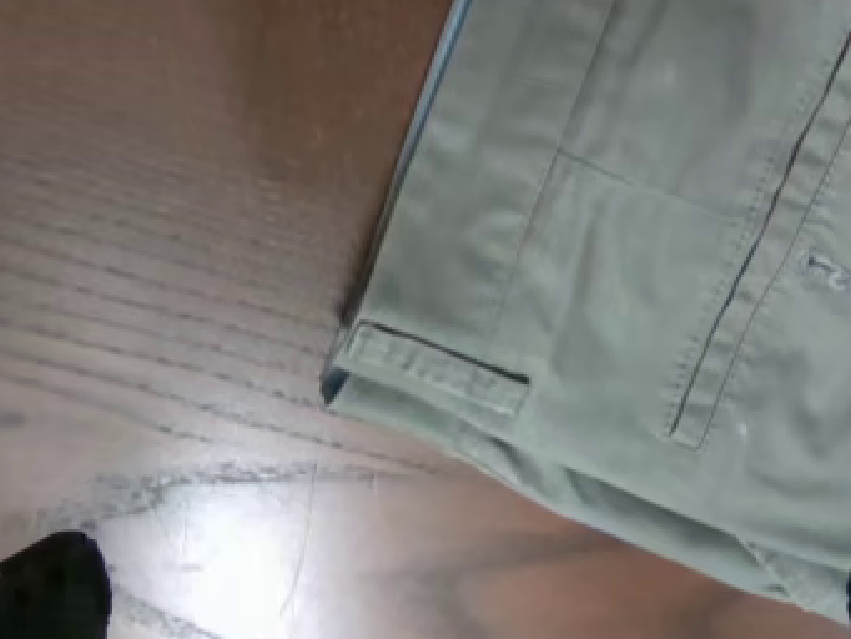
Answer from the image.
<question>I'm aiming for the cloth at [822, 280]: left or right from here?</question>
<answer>Right.</answer>
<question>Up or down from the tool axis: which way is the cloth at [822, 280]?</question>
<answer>Down.</answer>
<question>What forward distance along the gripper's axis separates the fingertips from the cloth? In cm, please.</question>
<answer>Around 15.1 cm.</answer>
